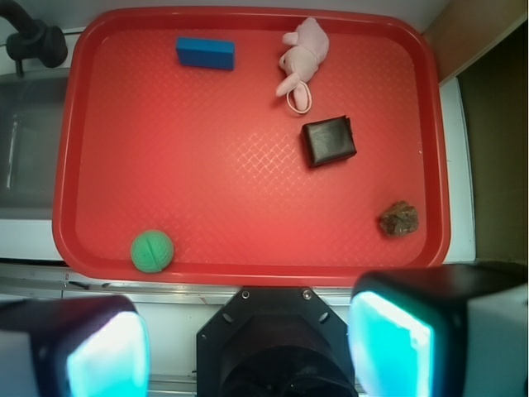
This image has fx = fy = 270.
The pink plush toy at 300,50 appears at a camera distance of 27.9 cm.
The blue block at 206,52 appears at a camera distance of 27.8 cm.
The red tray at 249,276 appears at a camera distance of 26.3 cm.
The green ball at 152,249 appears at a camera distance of 24.9 cm.
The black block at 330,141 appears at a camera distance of 27.5 cm.
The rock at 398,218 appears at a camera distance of 26.8 cm.
